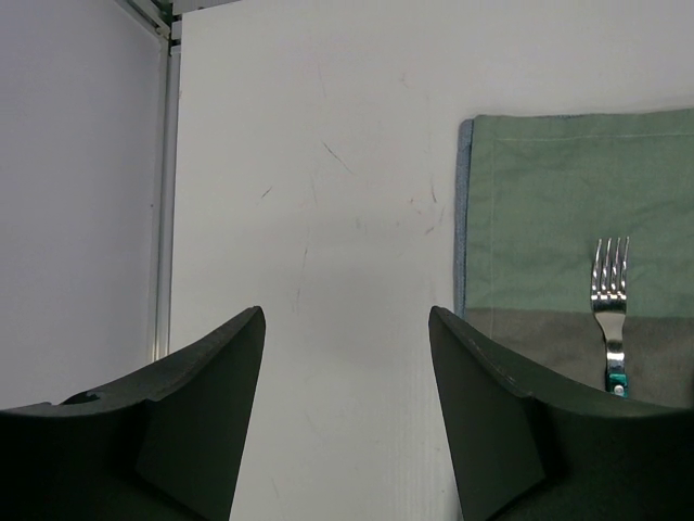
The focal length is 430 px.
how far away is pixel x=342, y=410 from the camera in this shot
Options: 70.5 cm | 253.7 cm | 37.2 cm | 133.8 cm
37.2 cm
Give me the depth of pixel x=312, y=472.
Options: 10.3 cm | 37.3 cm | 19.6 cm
37.3 cm
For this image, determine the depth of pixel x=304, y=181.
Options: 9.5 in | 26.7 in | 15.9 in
15.9 in
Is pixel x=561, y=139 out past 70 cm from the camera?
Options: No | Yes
No
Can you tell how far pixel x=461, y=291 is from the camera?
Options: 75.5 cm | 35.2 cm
35.2 cm
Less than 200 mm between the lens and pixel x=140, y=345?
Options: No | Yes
No
